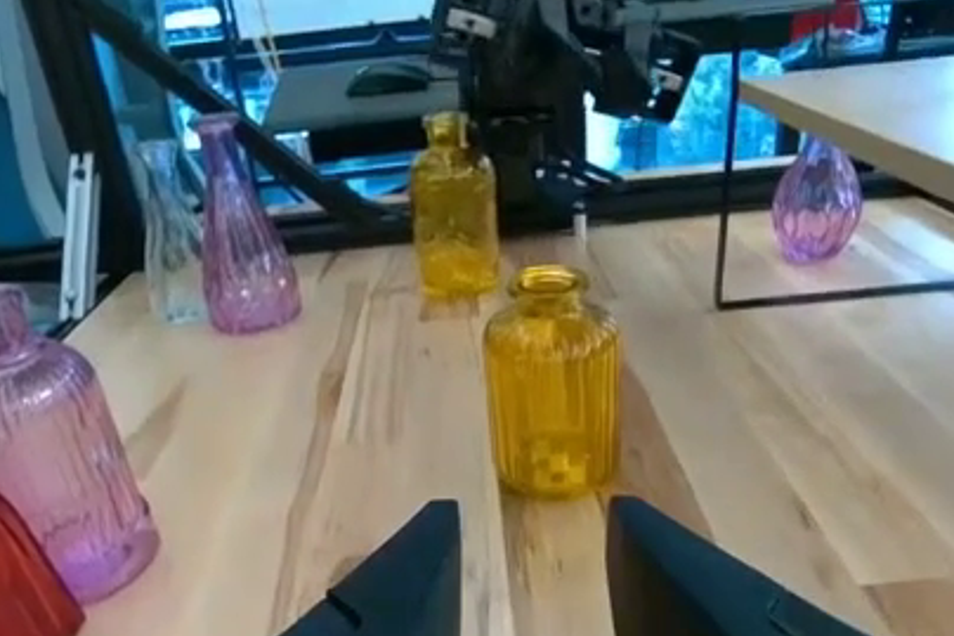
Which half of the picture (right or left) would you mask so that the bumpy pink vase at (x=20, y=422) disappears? left
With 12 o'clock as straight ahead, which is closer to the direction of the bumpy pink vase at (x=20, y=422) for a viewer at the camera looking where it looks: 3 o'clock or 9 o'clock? 9 o'clock
